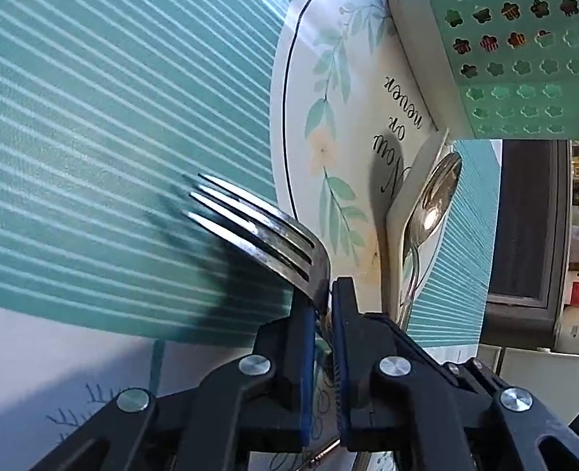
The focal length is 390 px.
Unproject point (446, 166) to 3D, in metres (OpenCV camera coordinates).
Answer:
(0.083, -0.035, 0.193)

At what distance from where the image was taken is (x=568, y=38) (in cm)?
13.7

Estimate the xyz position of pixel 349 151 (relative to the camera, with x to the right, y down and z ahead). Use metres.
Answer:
(0.024, -0.033, 0.152)

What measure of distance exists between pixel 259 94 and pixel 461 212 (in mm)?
233

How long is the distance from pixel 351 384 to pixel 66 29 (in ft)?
0.317

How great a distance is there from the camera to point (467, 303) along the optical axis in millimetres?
329

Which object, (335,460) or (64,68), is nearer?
(64,68)

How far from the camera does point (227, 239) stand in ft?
0.333

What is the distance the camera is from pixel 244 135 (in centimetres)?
10.8

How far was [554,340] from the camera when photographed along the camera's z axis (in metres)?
0.628

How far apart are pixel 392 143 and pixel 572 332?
83.2 cm

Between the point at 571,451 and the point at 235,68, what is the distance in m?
0.122

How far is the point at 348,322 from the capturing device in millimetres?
100

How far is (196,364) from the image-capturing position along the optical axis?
0.334 feet

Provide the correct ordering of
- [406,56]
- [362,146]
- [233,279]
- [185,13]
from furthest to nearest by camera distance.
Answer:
[406,56] → [362,146] → [233,279] → [185,13]

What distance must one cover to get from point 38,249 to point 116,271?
19 millimetres

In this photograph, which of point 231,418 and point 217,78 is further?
point 217,78

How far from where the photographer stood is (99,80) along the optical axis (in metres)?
0.073

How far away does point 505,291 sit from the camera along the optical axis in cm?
69.2

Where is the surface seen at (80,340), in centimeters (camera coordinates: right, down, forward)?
(-4.6, 2.4, 7.6)

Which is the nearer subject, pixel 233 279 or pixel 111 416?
pixel 111 416

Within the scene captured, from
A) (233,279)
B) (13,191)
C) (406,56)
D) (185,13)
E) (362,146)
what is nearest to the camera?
(13,191)

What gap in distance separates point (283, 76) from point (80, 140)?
70 mm
